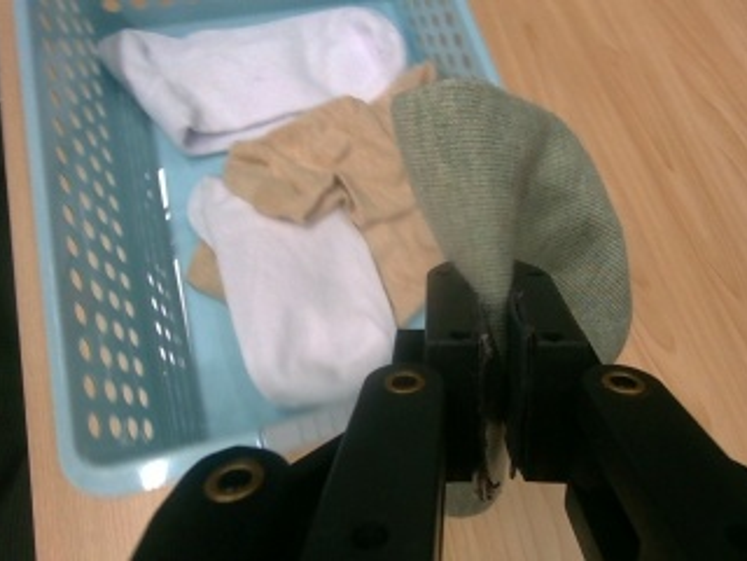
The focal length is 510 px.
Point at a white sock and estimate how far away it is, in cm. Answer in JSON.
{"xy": [222, 82], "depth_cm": 30.5}
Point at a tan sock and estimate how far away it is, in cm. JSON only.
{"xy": [323, 167], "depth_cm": 29.8}
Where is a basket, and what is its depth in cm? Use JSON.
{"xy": [157, 400], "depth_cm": 24.9}
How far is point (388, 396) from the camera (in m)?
0.067
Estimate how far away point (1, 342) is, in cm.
27.4
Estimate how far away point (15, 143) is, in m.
0.285
